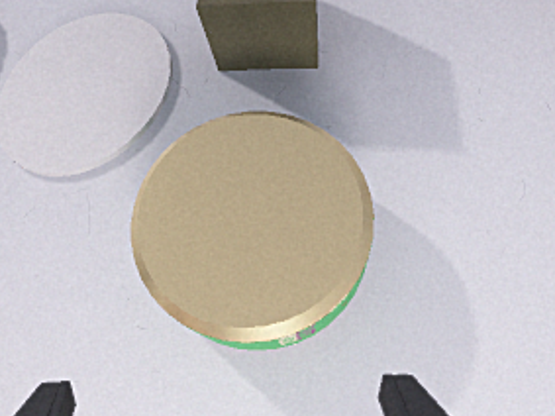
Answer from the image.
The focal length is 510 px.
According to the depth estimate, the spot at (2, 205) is 0.224 m from the camera.
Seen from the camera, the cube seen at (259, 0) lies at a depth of 0.191 m.
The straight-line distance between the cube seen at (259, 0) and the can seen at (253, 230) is 0.092 m.
